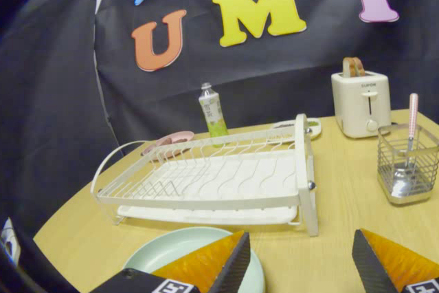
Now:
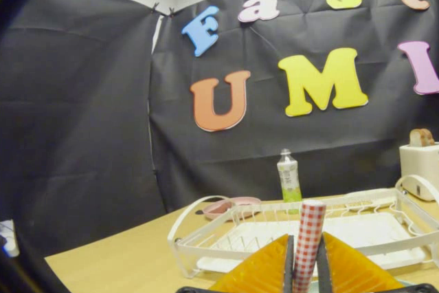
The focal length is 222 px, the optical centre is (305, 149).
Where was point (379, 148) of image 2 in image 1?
[318, 74]
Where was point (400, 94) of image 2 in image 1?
[343, 21]
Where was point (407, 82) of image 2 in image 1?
[352, 10]
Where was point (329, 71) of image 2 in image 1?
[265, 1]
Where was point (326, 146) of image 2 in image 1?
[259, 75]
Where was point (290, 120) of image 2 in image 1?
[225, 50]
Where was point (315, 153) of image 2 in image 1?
[250, 80]
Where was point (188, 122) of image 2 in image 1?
[131, 66]
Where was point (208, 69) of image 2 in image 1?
[147, 14]
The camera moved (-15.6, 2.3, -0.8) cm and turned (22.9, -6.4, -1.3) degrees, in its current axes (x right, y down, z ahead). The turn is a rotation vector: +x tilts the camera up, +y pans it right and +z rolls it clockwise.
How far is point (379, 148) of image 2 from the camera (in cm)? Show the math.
In image 1: (318, 74)
Lens distortion: too large to triangulate
Depth by eye ~ 82.0 cm
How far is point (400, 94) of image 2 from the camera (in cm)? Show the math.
In image 1: (343, 21)
Lens distortion: too large to triangulate
Depth by eye ~ 81.3 cm
